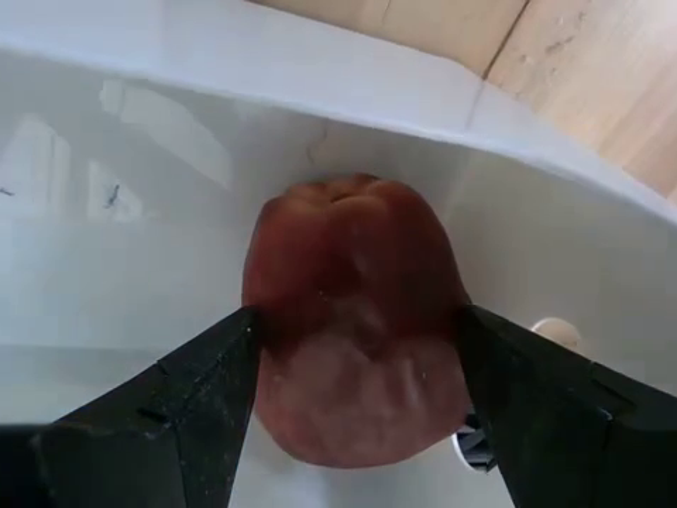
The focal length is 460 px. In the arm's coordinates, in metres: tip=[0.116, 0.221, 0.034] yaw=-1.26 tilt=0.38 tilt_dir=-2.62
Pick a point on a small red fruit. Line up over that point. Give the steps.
Small red fruit: pixel (357, 268)
Spot straight below the gripper: (369, 331)
Gap right in the image ≈ -0.003 m
Gap up in the image ≈ 0.017 m
Image right, in the arm's axes = (cos(yaw), sin(yaw)) = (cos(-1.26), sin(-1.26)) = (0.306, -0.952)
Image up, in the arm's axes = (-sin(yaw), cos(yaw)) = (0.952, 0.306)
Move = gap right * image right + gap up * image up = -0.003 * (0.306, -0.952) + 0.017 * (0.952, 0.306) = (0.015, 0.008) m
Goal = tip + move = (0.116, 0.221) + (0.015, 0.008) = (0.131, 0.229) m
Distance to move = sqrt(0.015^2 + 0.008^2) = 0.017 m
Lined up to begin with (within 0.02 m)? 0.017 < 0.02, so yes
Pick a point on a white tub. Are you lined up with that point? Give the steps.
White tub: pixel (90, 185)
Spot straight below the gripper: (369, 331)
Gap right in the image ≈ -0.068 m
Gap up in the image ≈ 0.022 m
Image right, in the arm's axes = (cos(yaw), sin(yaw)) = (cos(-1.26), sin(-1.26)) = (0.306, -0.952)
Image up, in the arm's axes = (-sin(yaw), cos(yaw)) = (0.952, 0.306)
Move = gap right * image right + gap up * image up = -0.068 * (0.306, -0.952) + 0.022 * (0.952, 0.306) = (0.000, 0.071) m
Goal = tip + move = (0.116, 0.221) + (0.000, 0.071) = (0.116, 0.292) m
Distance to move = sqrt(0.000^2 + 0.071^2) = 0.071 m
Lined up (within 0.02 m)? 0.071 >= 0.02, so no
